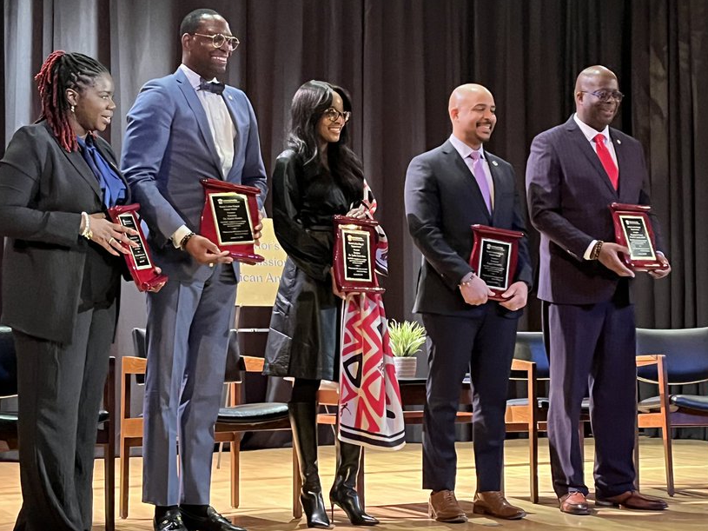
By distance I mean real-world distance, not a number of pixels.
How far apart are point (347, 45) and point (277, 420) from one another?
14.3 feet

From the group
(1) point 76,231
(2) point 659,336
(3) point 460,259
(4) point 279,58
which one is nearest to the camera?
(1) point 76,231

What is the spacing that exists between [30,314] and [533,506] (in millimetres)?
2212

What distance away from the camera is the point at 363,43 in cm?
819

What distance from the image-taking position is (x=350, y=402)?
12.8 feet

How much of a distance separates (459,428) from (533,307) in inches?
44.5

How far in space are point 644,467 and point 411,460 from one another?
1330 millimetres

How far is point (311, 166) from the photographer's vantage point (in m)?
4.00

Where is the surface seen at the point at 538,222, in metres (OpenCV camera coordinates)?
(0.69, -0.16, 4.35)

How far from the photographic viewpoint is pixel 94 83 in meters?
3.46

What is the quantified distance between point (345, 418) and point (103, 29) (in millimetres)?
4236

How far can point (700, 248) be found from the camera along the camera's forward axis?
26.2 ft

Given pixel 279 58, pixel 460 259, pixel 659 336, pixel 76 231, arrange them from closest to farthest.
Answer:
pixel 76 231
pixel 460 259
pixel 659 336
pixel 279 58

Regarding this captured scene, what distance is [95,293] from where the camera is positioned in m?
3.41

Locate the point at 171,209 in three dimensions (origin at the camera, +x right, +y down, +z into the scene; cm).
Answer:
(-57, -18, 362)

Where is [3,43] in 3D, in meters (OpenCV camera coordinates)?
(-2.13, -1.34, 6.96)

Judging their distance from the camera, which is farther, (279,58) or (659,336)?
(279,58)

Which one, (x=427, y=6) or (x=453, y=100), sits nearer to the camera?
(x=453, y=100)

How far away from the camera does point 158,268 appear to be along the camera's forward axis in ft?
11.5

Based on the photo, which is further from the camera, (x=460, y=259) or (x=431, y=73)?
(x=431, y=73)

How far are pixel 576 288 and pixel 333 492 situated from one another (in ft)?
3.79

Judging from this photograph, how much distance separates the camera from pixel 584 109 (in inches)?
175

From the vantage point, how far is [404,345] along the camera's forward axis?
5.47 m
